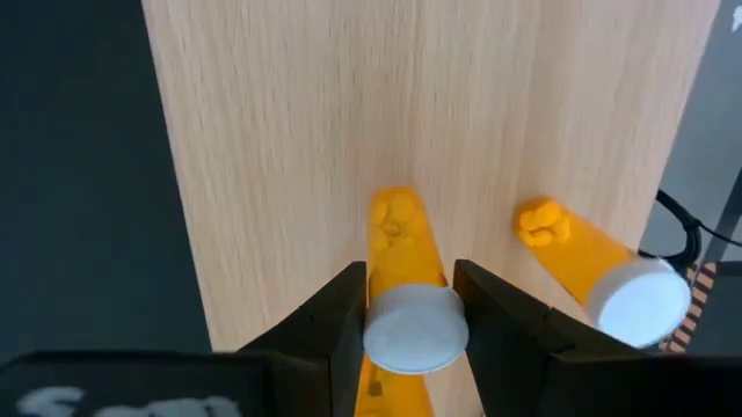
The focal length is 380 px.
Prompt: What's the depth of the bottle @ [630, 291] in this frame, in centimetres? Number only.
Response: 10.2

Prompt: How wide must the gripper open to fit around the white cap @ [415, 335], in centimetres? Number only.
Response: 2.4

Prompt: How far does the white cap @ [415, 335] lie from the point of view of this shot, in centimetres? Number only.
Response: 8.6

